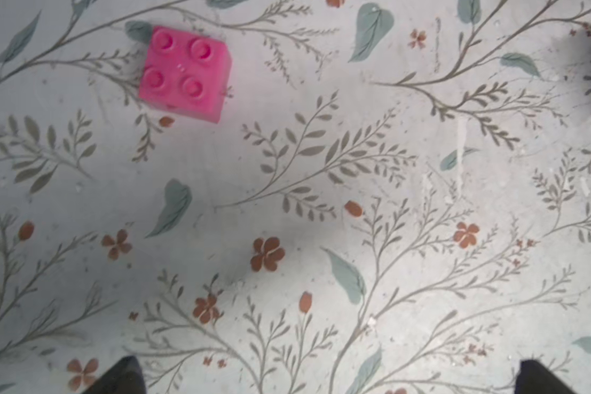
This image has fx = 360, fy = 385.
### Determine the left-right offset of the lego near (186,76) from the fingertips.
7 centimetres to the left.

### I want to point straight at the lego near (186,76). In my camera view, up or down?
Up.

### Can you tell how far the lego near (186,76) is from the camera?
16 centimetres.

